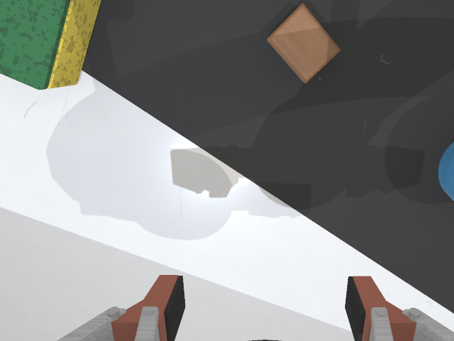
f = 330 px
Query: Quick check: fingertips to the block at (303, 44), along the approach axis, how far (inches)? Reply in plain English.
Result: The remaining forward travel before the fingers are even with the block at (303, 44) is 2.9 inches.
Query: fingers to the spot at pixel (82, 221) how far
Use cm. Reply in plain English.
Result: From the fingertips, the distance to the spot at pixel (82, 221) comes to 16.6 centimetres.
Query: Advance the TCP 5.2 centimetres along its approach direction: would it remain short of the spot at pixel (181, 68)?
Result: Yes
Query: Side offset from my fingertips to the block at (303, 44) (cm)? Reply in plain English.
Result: The sideways correction needed to align the end effector with the block at (303, 44) is 2.3 centimetres right.
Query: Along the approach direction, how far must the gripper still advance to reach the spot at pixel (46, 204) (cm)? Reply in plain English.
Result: The spot at pixel (46, 204) lies ahead of the gripper tips, along the gripper axis, by 8.7 centimetres.
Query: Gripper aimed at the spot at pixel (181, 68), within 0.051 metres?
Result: No
